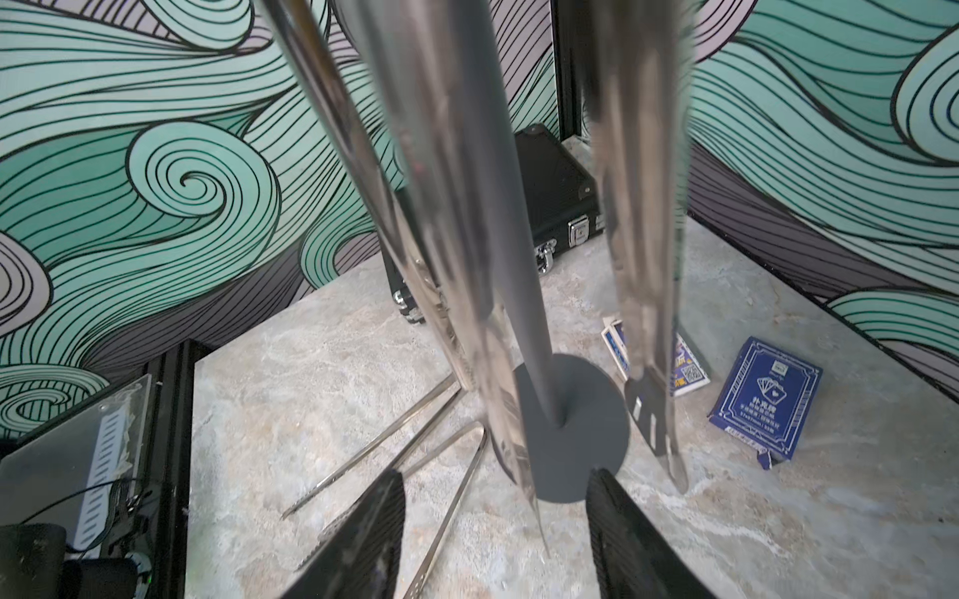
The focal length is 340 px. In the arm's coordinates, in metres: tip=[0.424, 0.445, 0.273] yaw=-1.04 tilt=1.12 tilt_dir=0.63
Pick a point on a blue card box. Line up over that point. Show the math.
Blue card box: pixel (765, 399)
Where the gripper would land: (546, 543)
Error right in the image: about 0.212 m
Error up in the image: about 0.103 m
Image right, in the arm's axes = (cos(yaw), sin(yaw)) = (cos(-1.04), sin(-1.04)) = (0.506, -0.862)
Image up, in the arm's axes = (-sin(yaw), cos(yaw)) = (0.862, 0.506)
Move = error right * image right + error up * image up = 0.212 * (0.506, -0.862) + 0.103 * (0.862, 0.506) = (0.196, -0.131) m
Goal = tip + move = (0.424, 0.445) + (0.196, -0.131) = (0.620, 0.314) m
Distance to move = sqrt(0.196^2 + (-0.131)^2) = 0.236 m
Already lined up (within 0.02 m)? 0.236 >= 0.02, so no
